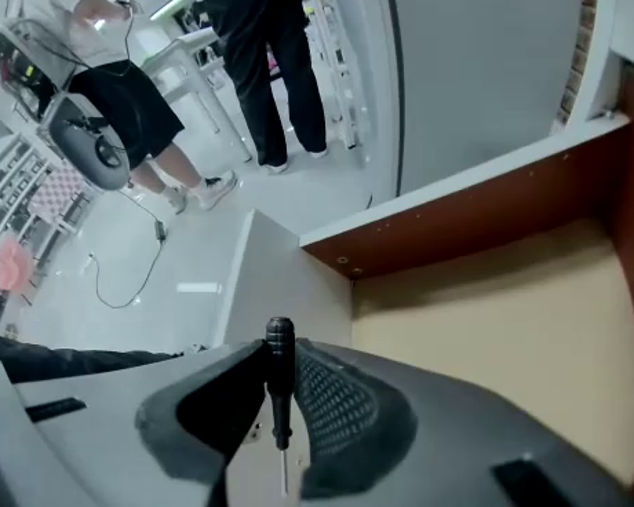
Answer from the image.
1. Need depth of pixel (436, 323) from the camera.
7.2 inches
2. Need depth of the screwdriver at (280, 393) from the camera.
4.0 inches
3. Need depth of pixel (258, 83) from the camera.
26.7 inches
